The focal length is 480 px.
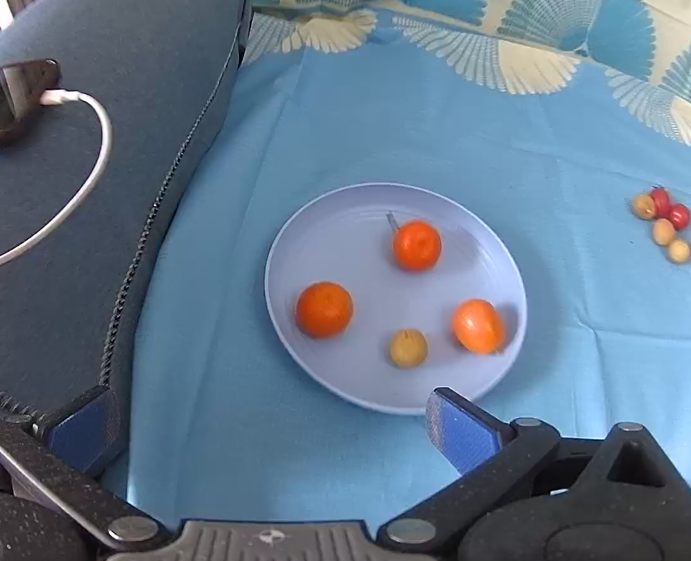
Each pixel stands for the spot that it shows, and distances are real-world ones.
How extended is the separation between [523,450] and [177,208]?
34.7 cm

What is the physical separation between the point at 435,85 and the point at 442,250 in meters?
0.260

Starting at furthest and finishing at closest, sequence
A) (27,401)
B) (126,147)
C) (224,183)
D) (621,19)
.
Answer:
1. (621,19)
2. (224,183)
3. (126,147)
4. (27,401)

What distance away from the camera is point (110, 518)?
59mm

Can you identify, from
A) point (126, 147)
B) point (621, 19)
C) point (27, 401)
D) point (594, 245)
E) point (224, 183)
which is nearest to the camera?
point (27, 401)

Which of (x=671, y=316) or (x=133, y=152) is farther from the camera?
(x=671, y=316)

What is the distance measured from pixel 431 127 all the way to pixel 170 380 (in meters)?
0.370

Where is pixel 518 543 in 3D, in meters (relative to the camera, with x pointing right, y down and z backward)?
(0.026, 0.037, -0.057)

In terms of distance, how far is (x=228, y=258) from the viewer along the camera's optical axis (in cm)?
35.8

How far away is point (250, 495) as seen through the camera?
0.272 metres

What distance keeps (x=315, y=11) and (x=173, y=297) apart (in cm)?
47.1

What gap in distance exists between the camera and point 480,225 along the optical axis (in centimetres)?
38.6

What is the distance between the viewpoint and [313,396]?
1.022 feet

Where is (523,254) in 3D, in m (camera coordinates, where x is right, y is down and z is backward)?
(0.163, -0.023, -0.410)

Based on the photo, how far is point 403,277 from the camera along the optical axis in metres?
0.371

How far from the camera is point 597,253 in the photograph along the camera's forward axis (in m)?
0.420

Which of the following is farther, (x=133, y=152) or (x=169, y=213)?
(x=169, y=213)

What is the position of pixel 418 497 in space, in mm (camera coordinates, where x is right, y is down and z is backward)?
(52, 141, -286)

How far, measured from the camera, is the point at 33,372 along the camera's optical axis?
0.202m

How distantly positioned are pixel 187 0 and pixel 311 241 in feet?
0.900

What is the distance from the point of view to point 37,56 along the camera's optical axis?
0.256 metres

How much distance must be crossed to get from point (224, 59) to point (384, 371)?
14.75 inches

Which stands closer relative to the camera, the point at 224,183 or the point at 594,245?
the point at 224,183
